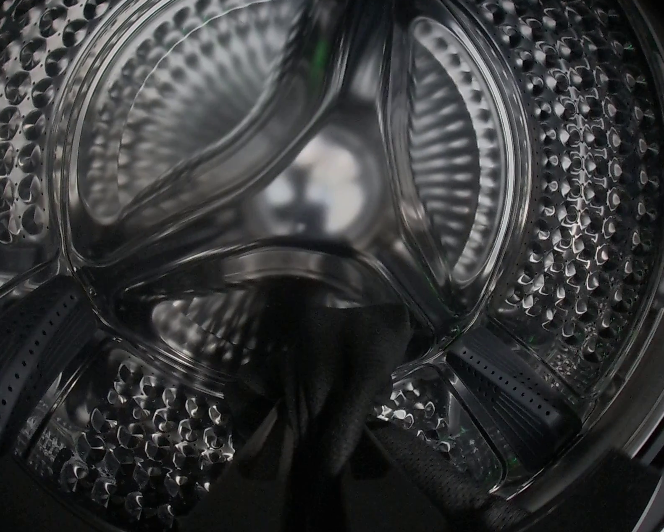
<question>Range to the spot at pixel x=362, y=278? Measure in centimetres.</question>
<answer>Close to 19.4 centimetres.</answer>
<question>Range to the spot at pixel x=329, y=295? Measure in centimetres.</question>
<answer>Close to 19.5 centimetres.</answer>
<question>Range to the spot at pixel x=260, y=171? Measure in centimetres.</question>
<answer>Close to 13.7 centimetres.</answer>
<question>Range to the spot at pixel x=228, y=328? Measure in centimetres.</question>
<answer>Close to 20.4 centimetres.</answer>
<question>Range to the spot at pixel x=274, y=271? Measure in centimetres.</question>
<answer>Close to 17.3 centimetres.</answer>
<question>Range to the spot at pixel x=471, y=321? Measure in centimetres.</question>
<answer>Close to 26.3 centimetres.</answer>
